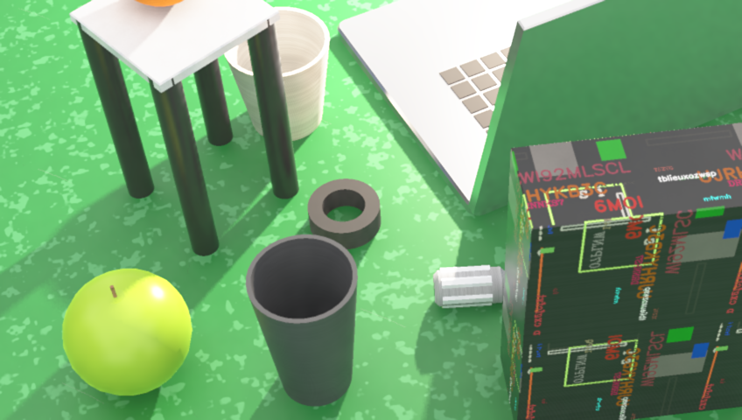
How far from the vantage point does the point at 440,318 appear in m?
0.825

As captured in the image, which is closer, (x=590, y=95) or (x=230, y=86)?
(x=590, y=95)

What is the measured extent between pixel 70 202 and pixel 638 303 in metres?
0.458

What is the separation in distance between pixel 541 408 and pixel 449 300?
0.108 metres

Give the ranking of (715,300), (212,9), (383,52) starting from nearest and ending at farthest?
(715,300) < (212,9) < (383,52)

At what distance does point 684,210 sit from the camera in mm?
613

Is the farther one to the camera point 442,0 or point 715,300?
point 442,0

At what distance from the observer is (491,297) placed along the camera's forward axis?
32.03 inches

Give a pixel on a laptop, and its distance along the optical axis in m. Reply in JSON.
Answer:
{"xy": [545, 75], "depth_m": 0.742}

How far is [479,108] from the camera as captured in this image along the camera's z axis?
3.091ft

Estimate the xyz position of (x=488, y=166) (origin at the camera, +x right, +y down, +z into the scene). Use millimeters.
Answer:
(81, -30, 818)

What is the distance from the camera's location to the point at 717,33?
0.808 m

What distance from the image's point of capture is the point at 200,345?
821 mm

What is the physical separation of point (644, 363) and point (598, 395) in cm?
3.9

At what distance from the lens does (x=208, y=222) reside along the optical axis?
0.851 metres

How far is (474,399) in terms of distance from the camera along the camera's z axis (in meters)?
0.781

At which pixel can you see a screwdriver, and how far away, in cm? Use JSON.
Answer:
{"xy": [468, 286], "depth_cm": 81.3}

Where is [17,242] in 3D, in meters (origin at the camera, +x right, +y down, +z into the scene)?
(-0.265, 0.025, 0.891)

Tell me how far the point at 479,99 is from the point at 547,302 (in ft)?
1.055
